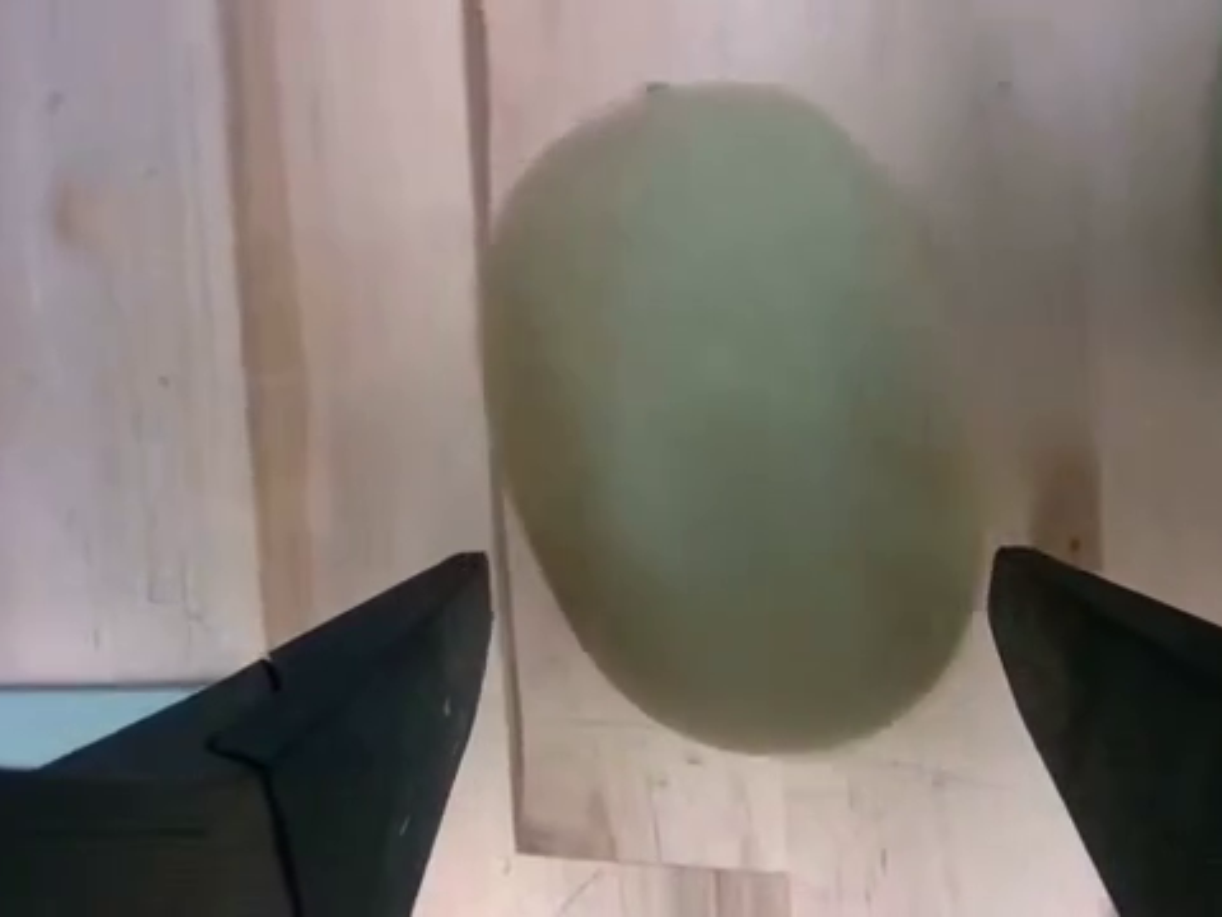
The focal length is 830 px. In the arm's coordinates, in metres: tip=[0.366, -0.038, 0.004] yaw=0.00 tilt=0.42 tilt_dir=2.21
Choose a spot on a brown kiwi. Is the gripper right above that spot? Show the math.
Brown kiwi: at (714, 383)
Going straight down, the gripper lands at: (773, 582)
Error right in the picture ≈ -0.008 m
Error up in the picture ≈ 0.028 m
Picture right, in the arm's axes = (cos(yaw), sin(yaw)) = (cos(0.00), sin(0.00)) = (1.000, 0.000)
Picture up, in the arm's axes = (-sin(yaw), cos(yaw)) = (0.000, 1.000)
Move = error right × picture right + error up × picture up = -0.008 × (1.000, 0.000) + 0.028 × (0.000, 1.000) = (-0.008, 0.028) m
Target = tip + move = (0.366, -0.038) + (-0.008, 0.028) = (0.358, -0.010) m
Length of the move = √((-0.008)² + 0.028²) = 0.029 m
Lined up (within 0.02 m)? 0.029 ≥ 0.02, so no
